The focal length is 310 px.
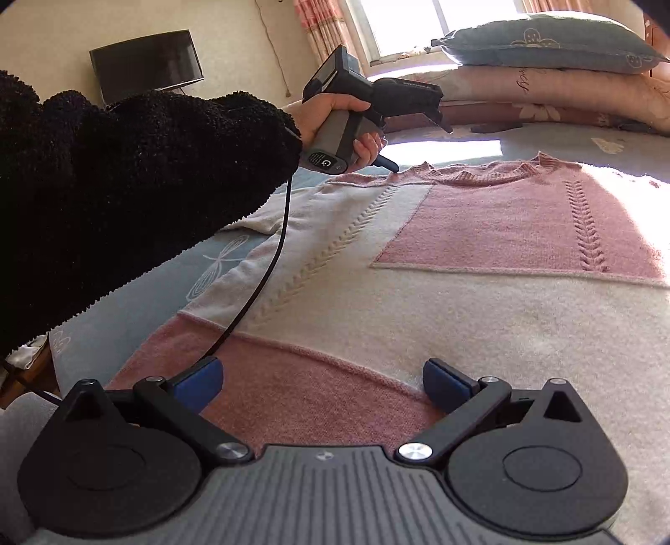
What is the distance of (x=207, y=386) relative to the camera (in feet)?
0.388

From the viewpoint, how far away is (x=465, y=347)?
0.152m

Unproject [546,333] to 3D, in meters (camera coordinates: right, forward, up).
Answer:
(0.119, 0.136, -0.025)

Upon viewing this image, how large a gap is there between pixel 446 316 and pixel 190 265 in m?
0.345

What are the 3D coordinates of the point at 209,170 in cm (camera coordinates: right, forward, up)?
(-8.4, 20.6, 8.6)

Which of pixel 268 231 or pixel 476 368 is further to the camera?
pixel 268 231

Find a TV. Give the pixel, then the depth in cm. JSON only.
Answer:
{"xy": [146, 63], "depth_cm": 126.2}

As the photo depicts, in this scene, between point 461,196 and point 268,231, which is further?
point 268,231

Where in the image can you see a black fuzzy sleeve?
(125, 184)

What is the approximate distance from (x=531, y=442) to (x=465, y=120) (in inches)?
37.85

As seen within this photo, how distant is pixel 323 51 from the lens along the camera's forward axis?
6.935 feet

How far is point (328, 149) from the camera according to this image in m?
0.270

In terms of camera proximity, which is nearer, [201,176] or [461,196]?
[201,176]

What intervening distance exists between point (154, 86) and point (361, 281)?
1.938m

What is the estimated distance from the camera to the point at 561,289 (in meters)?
0.155

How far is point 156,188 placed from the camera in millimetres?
176

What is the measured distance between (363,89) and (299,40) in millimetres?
2670

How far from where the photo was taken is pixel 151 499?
3.8cm

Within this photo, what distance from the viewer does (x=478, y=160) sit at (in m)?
0.419
